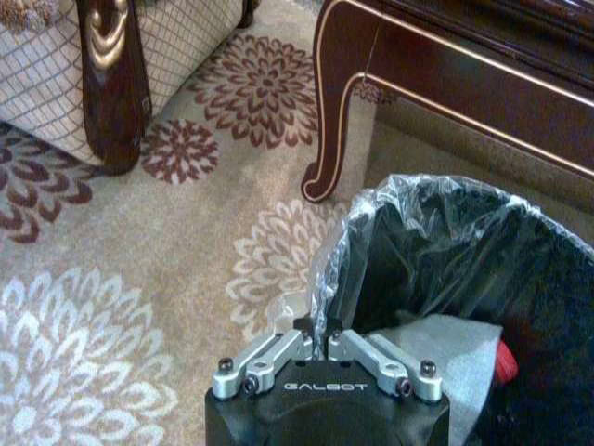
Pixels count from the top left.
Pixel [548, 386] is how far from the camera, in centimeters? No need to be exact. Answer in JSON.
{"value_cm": 24}
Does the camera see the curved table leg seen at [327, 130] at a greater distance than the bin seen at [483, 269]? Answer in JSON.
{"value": true}
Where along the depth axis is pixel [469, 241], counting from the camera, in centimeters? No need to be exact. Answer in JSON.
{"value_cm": 23}
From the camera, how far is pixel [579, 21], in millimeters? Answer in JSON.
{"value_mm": 481}
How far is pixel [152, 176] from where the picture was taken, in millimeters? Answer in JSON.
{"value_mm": 793}
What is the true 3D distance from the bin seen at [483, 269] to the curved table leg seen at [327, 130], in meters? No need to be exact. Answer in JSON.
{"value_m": 0.52}
